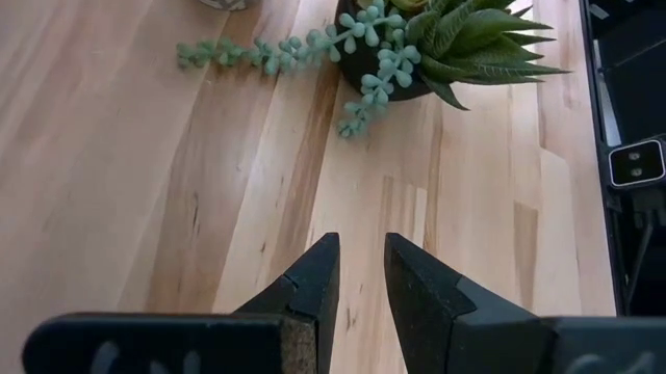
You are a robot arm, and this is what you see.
fingertip plane to the plant seen at <461, 32> (cm) = 10
fingers to the dark pot seen at <359, 63> forward along the approach axis (cm) = 14
the plant seen at <461, 32> left or right of hand = right
